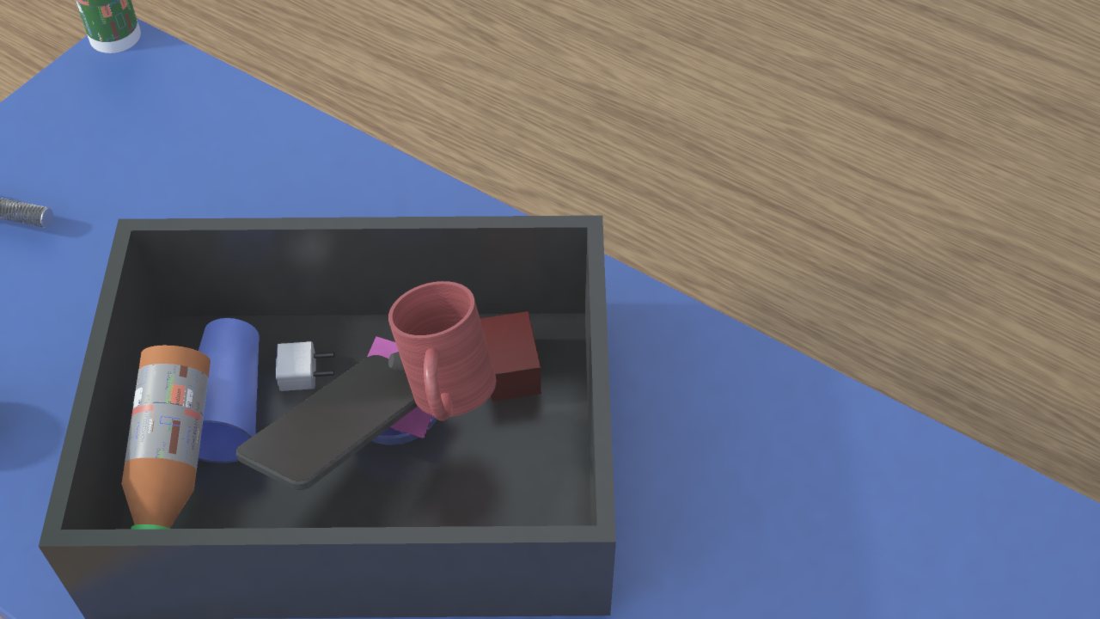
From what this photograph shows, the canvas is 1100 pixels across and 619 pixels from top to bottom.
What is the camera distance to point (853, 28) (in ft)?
8.05

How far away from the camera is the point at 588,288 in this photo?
111.0 centimetres

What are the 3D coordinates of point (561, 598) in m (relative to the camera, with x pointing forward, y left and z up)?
(1.013, -0.009, -0.216)

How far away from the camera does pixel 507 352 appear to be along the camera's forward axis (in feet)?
3.72

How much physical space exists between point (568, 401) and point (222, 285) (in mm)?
315

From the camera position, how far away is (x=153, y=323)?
1.18 meters

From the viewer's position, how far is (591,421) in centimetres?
104.8

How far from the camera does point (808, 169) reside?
224.4 centimetres

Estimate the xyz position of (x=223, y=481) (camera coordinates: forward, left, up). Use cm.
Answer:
(110.7, 26.5, -14.0)

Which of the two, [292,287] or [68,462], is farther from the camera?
[292,287]

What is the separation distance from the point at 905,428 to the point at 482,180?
120.8cm

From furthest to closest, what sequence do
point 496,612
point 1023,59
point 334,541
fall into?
point 1023,59, point 496,612, point 334,541

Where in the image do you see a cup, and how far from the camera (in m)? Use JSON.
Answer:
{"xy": [229, 389], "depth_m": 1.088}

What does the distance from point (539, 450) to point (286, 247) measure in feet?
0.89

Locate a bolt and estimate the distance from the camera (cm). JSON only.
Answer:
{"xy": [26, 212], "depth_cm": 125.1}

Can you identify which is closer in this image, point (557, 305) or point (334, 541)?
point (334, 541)

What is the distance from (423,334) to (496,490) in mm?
145

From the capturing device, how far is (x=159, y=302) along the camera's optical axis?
1.19 metres

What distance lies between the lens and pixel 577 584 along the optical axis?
3.262 ft
